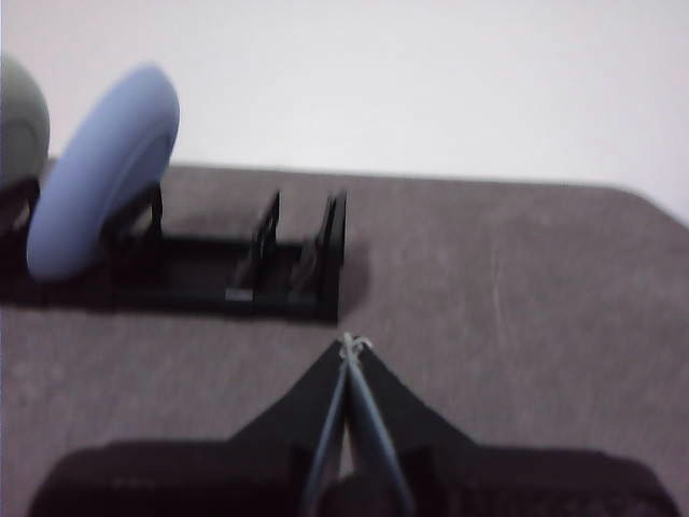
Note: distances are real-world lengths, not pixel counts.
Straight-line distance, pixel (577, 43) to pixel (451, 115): 189 millimetres.
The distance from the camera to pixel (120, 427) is 292 millimetres.
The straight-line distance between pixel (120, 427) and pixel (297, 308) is 150 millimetres.
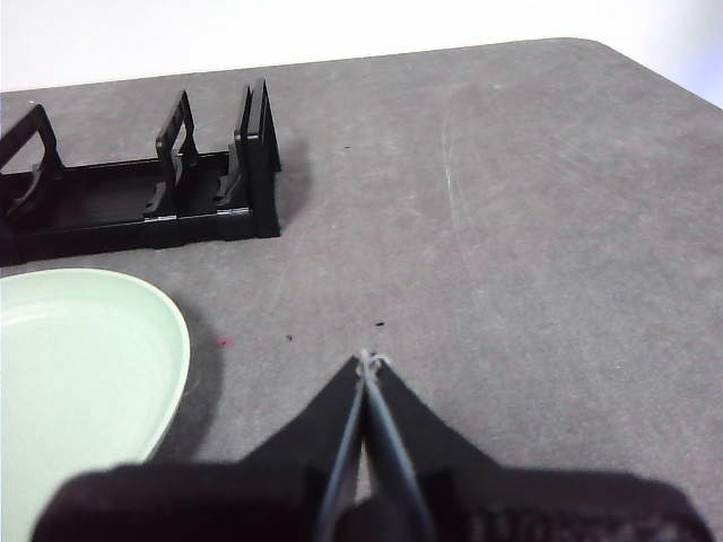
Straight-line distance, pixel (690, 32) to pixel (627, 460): 751 millimetres.
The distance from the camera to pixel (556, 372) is 261 millimetres.
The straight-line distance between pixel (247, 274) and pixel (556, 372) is 199 millimetres.
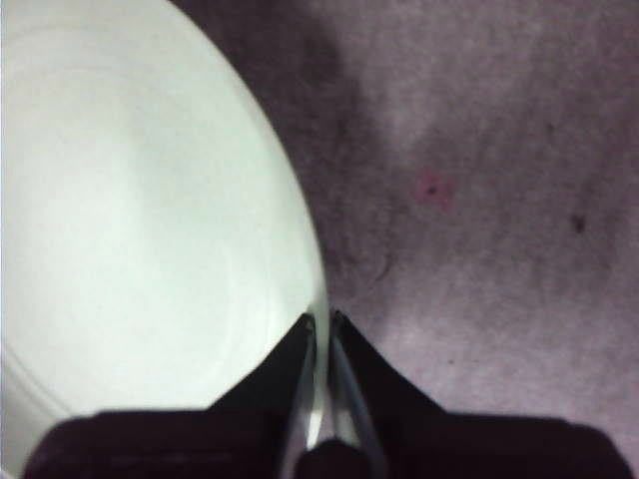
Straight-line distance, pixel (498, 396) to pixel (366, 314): 46 millimetres.
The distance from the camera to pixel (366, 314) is 144 millimetres.
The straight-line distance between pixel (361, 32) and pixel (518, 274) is 79 millimetres.
